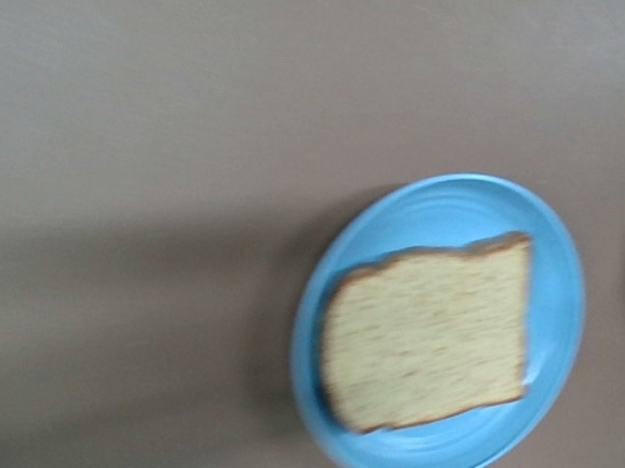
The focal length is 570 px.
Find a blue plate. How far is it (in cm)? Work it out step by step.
Location: (455, 208)
Endpoints: (326, 451), (549, 207)
Apparent size = sqrt((549 - 326)**2 + (451 - 207)**2) = 331 px
Real size ~ 20.7 cm
Distance = focal length * real size / apparent size = 570 * 20.7 / 331 = 35.6 cm
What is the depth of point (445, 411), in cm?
37.2
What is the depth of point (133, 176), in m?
0.271
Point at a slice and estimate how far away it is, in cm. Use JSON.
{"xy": [422, 340], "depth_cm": 34.9}
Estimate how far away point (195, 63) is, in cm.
26.9
